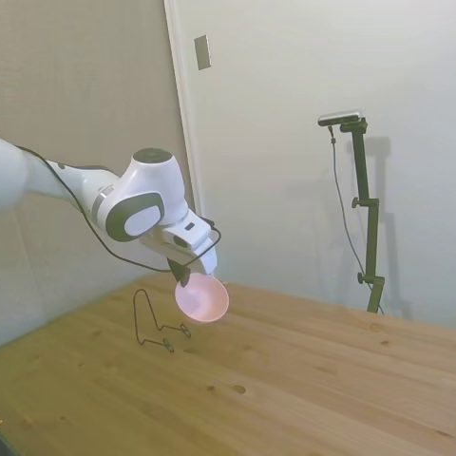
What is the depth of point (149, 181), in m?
0.637
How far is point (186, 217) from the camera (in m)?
0.732
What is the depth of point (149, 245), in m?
0.833
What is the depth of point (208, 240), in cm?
74.2
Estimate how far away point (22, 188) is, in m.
0.494
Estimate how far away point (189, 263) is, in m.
0.776
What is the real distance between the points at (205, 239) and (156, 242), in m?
0.129
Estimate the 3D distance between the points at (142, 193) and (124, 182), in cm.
3.3
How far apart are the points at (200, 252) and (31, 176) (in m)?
0.320
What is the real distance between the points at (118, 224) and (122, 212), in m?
0.022
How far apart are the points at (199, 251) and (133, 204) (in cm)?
16.9
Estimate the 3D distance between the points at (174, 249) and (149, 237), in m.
0.071
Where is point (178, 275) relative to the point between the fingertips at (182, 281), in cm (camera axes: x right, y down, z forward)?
-0.8, -1.7, -2.7
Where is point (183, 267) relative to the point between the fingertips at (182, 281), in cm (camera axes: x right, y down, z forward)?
0.8, -4.0, -5.4
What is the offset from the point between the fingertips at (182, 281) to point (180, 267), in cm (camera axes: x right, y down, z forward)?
0.0, -4.0, -5.7
